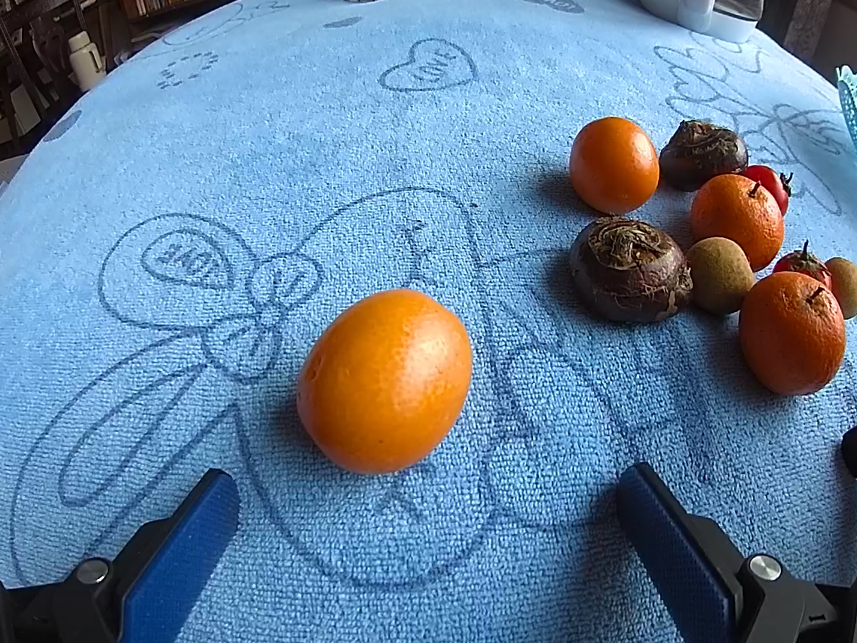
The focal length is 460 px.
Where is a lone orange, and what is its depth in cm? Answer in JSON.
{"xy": [386, 380], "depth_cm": 9.2}
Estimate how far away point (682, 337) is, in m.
0.132
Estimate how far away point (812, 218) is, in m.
0.174
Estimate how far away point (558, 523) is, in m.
0.102
